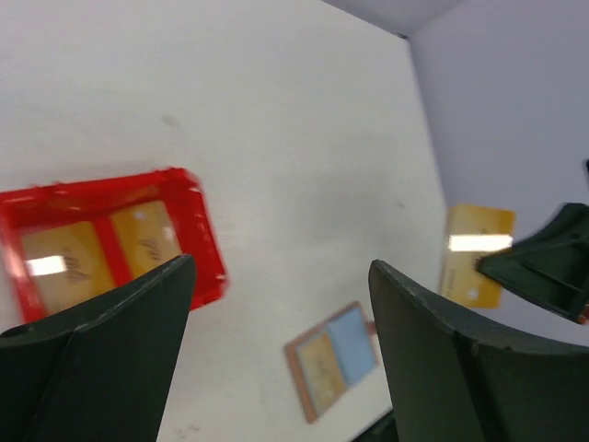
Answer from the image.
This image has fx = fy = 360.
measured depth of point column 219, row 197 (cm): 43
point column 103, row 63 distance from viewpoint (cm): 37
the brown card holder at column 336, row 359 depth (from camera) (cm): 50
